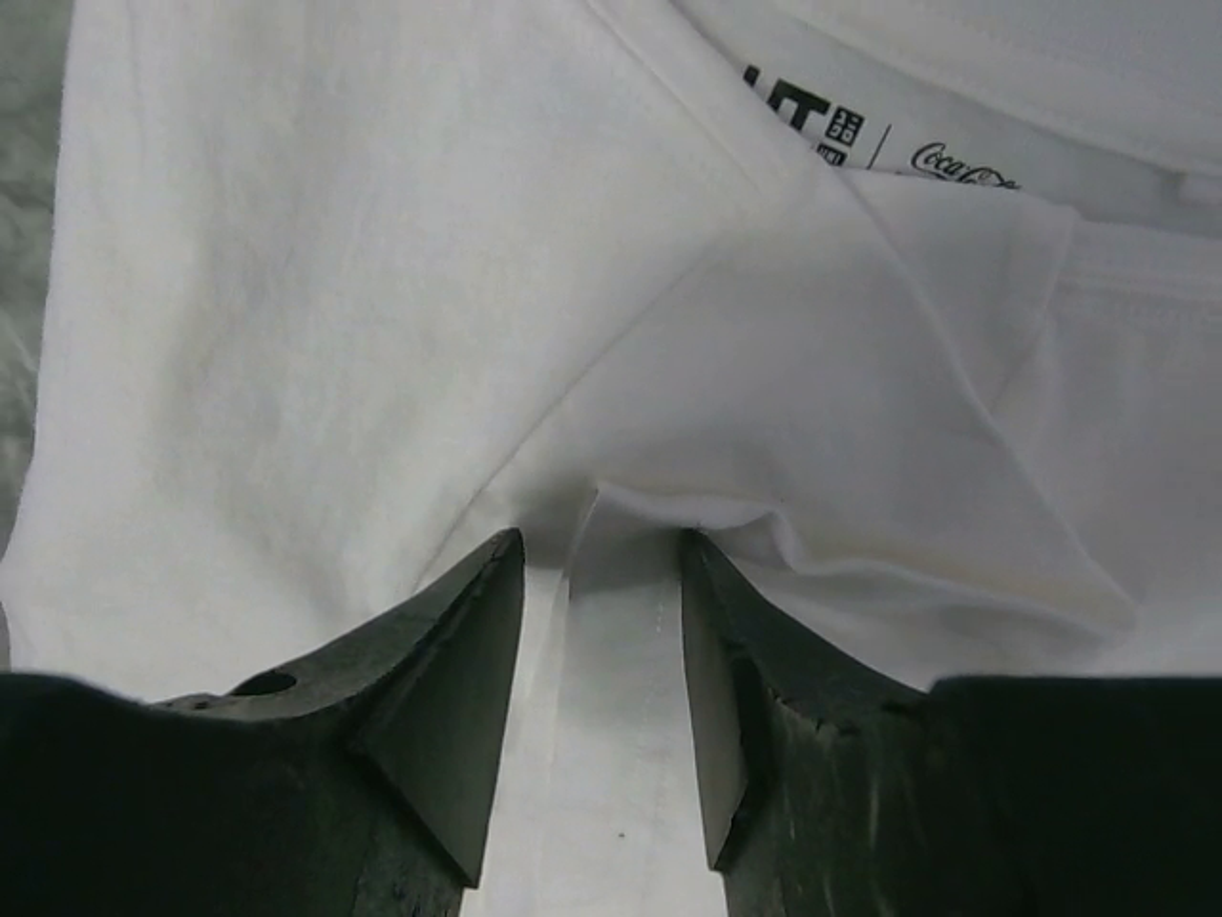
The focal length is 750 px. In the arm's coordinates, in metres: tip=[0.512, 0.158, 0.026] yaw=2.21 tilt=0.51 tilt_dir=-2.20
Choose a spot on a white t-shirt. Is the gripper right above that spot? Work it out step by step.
White t-shirt: pixel (417, 277)
Going straight down, the gripper lands at: (601, 544)
Gap right in the image ≈ -0.037 m
Gap up in the image ≈ 0.051 m
Image right, in the arm's axes = (cos(yaw), sin(yaw)) = (cos(2.21), sin(2.21)) = (-0.597, 0.803)
Image up, in the arm's axes = (-sin(yaw), cos(yaw)) = (-0.803, -0.597)
Move = gap right × image right + gap up × image up = -0.037 × (-0.597, 0.803) + 0.051 × (-0.803, -0.597) = (-0.019, -0.060) m
Target = tip + move = (0.512, 0.158) + (-0.019, -0.060) = (0.493, 0.098) m
Distance to move = √((-0.019)² + (-0.060)²) = 0.063 m
Lined up (within 0.02 m)? 0.063 ≥ 0.02, so no
